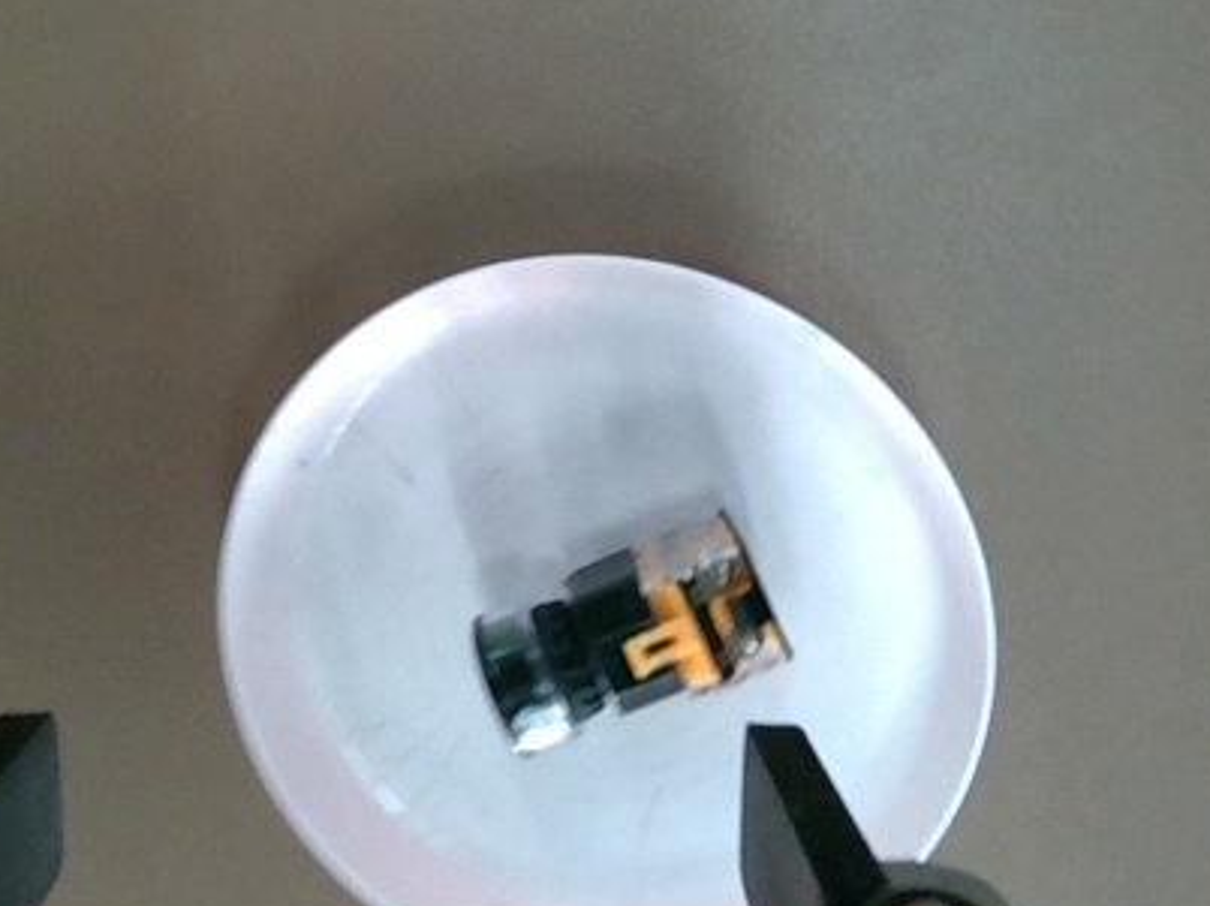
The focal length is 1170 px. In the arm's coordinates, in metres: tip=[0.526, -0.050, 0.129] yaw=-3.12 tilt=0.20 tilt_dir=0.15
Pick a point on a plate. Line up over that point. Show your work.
Plate: at (537, 413)
Spot straight below the gripper: (546, 491)
Gap right in the picture ≈ -0.003 m
Gap up in the picture ≈ 0.019 m
Picture right, in the arm's axes = (cos(yaw), sin(yaw)) = (cos(-3.12), sin(-3.12)) = (-1.000, -0.022)
Picture up, in the arm's axes = (-sin(yaw), cos(yaw)) = (0.022, -1.000)
Move = gap right × picture right + gap up × picture up = -0.003 × (-1.000, -0.022) + 0.019 × (0.022, -1.000) = (0.003, -0.019) m
New position = tip + move = (0.526, -0.050) + (0.003, -0.019) = (0.529, -0.069) m
Length of the move = √(0.003² + (-0.019)²) = 0.019 m
Lined up before moving (within 0.02 m)? 0.019 < 0.02, so yes
